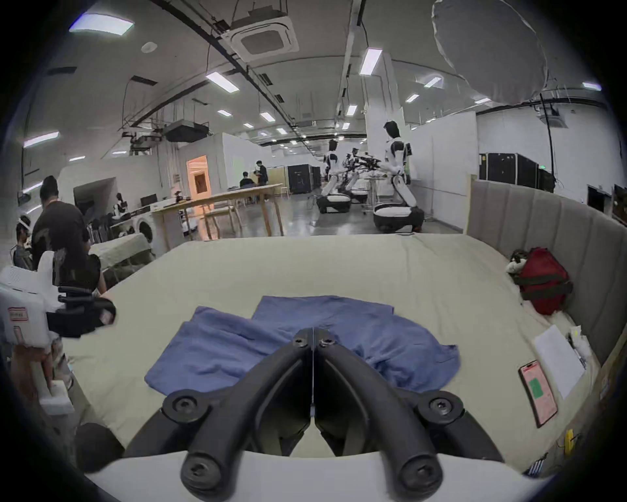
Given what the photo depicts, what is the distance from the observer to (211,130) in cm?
615.2

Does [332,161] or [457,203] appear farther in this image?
[332,161]

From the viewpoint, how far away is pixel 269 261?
78.7cm

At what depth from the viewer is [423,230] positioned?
7.924ft

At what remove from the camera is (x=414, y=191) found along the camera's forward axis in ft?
10.589

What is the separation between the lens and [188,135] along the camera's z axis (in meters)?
4.896

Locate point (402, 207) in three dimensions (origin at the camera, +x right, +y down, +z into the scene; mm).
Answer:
(1217, -605, 2300)

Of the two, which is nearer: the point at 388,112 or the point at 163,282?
the point at 163,282

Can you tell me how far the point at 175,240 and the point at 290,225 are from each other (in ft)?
6.547

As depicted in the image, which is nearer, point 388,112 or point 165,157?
point 388,112

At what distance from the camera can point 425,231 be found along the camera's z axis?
7.802 ft

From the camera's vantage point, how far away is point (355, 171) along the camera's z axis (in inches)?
176.22

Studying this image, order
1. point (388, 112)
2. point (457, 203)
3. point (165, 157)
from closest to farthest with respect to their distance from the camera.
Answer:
point (457, 203) < point (388, 112) < point (165, 157)

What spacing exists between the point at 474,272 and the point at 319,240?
758mm

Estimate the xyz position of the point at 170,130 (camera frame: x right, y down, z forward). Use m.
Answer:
(-4.729, -4.004, 4.021)

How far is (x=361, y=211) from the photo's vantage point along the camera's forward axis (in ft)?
12.603

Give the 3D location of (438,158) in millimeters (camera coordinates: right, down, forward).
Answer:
(2040, -1513, 2346)

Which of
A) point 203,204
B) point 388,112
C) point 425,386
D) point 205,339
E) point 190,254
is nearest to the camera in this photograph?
point 425,386

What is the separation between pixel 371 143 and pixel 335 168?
102.57 inches

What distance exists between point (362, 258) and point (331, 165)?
3.204 meters

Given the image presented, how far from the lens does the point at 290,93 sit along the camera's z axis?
5.981 m

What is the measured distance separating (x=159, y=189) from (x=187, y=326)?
27.092ft

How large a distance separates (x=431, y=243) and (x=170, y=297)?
3.922 ft
